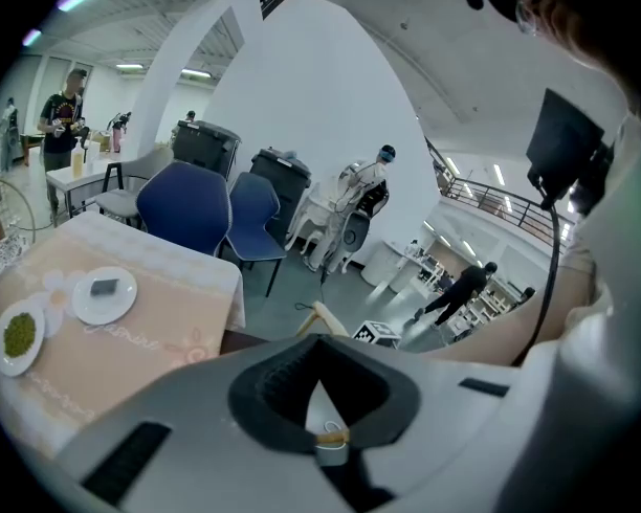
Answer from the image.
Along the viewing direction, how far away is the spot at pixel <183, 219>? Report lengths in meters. 0.549 meters from the camera.
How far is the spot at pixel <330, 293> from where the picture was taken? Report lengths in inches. Close to 71.2 inches.
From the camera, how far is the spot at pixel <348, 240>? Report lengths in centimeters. Somewhere near 186.2 centimeters.
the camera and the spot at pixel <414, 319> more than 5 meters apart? No
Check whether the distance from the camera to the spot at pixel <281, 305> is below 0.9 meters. No
